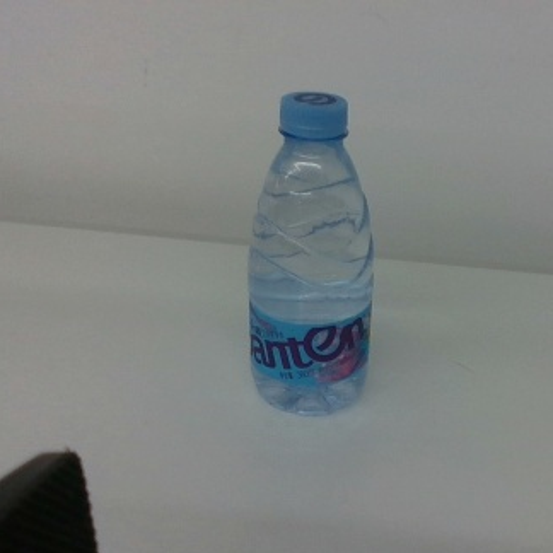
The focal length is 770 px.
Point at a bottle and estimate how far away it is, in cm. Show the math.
Pixel: (309, 256)
Endpoints: (311, 93), (311, 413)
Size in the image = 413 − 93 = 320 px
Physical size ≈ 16.2 cm
Distance = focal length × physical size / size in the image = 770 × 16.2 / 320 = 39.0 cm
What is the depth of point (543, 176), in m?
0.600
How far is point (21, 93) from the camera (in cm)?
59.6
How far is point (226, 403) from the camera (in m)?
0.417
